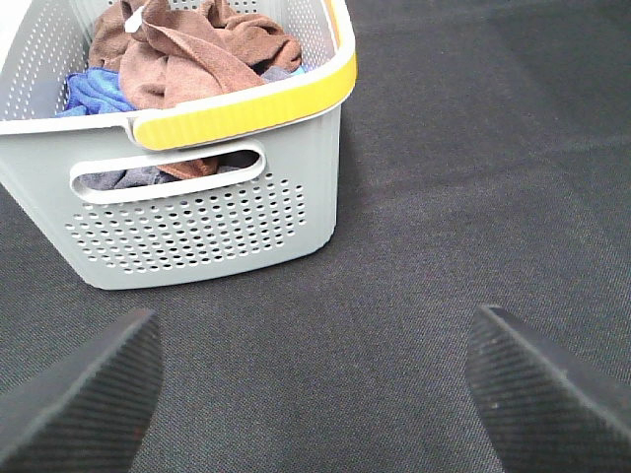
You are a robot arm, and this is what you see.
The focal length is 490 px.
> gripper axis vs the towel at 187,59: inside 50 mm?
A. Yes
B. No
B
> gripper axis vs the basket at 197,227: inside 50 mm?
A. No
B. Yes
A
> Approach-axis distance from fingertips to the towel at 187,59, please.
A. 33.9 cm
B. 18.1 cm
A
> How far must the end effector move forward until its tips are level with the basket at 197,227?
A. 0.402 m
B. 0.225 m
B
